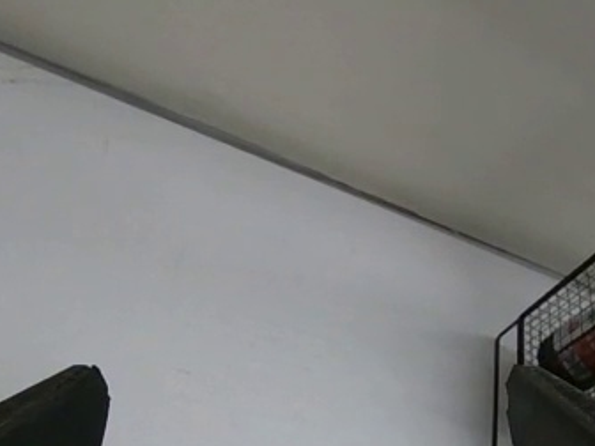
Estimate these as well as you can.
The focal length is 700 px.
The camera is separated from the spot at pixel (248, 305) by 0.59 m.
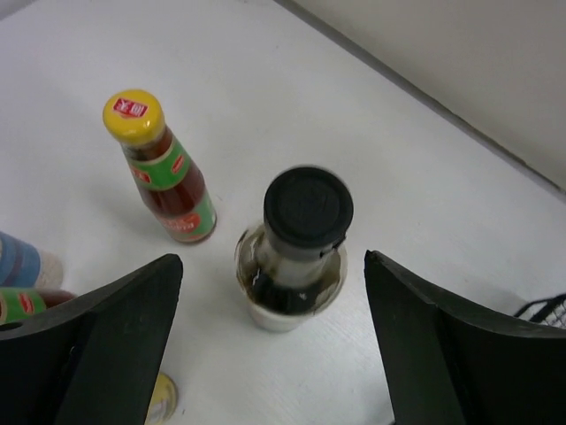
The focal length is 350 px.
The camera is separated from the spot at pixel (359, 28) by 0.46 m.
